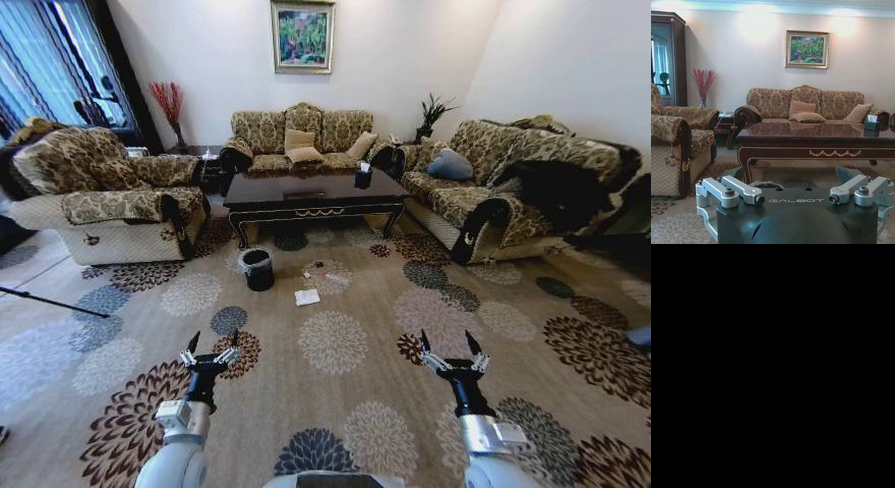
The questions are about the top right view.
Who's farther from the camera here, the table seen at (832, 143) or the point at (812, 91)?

point at (812, 91)

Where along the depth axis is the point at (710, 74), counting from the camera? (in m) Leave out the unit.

3.714

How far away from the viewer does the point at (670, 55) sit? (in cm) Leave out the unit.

331.3

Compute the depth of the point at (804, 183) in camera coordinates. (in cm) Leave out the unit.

198.1

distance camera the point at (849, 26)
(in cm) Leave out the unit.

368.9

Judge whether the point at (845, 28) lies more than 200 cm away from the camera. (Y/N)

Y

